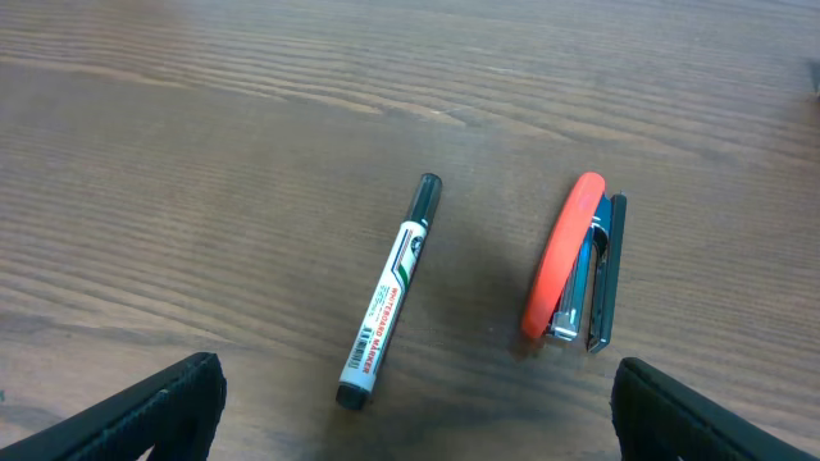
Does the box cutter located at <587, 229> lie left or right of the jaws?
Right
To line the hand up with the black-and-white marker pen located at <356, 379>, how far left or right, and how far up or down?
Left by 2.5 centimeters, down by 6.9 centimeters
How far does the hand have to reach forward to get level with the black-and-white marker pen located at <356, 379>?
6.7 centimeters
Along the gripper's forward direction, how far do the fingertips have left to the box cutter located at <587, 229>?
13.1 centimeters
